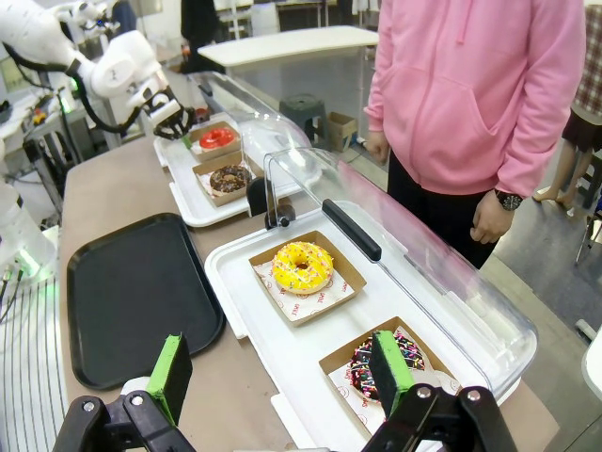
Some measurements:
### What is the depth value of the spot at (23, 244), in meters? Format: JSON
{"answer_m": 0.706}

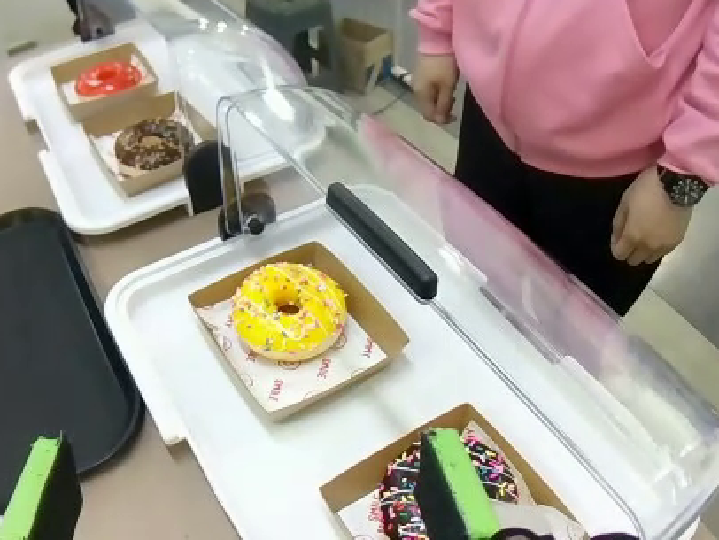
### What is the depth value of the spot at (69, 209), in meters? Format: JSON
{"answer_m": 0.622}

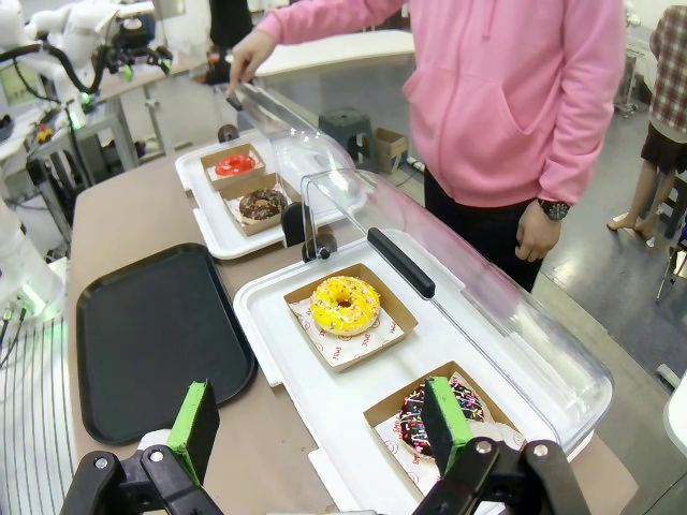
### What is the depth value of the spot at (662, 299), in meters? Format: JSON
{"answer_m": 1.349}

